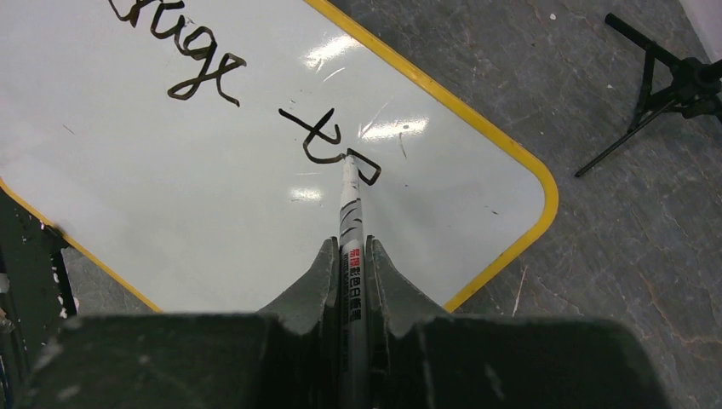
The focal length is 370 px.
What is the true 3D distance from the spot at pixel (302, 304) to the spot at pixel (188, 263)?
22.4 centimetres
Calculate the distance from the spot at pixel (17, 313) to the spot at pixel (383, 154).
36.8 centimetres
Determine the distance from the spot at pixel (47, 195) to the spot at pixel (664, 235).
57.7 centimetres
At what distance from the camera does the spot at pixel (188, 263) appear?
27.3 centimetres
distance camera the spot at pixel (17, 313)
32.7 centimetres
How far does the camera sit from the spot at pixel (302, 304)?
8.2 centimetres
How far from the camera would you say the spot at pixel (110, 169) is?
26.5 centimetres
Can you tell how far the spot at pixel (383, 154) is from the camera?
18.9 centimetres
